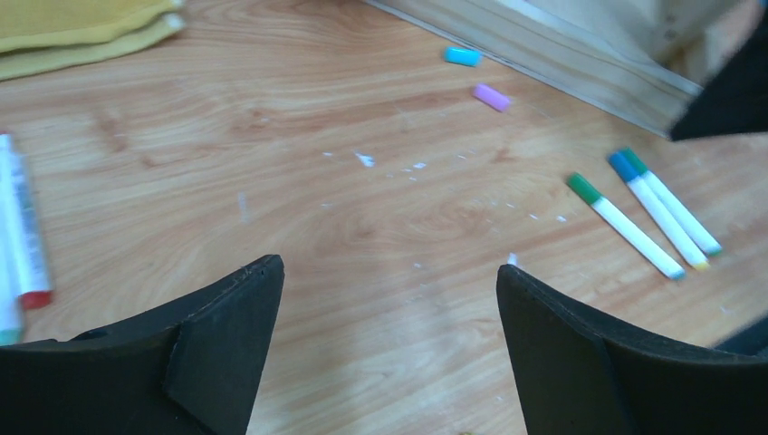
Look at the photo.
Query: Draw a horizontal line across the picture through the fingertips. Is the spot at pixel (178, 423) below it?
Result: Yes.
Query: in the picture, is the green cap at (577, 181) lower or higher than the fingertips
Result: In the picture, the green cap at (577, 181) appears higher than the fingertips.
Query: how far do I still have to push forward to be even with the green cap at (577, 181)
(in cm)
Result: 15.5 cm more.
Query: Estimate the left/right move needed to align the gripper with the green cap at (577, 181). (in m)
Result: That's 0.153 m to the right.
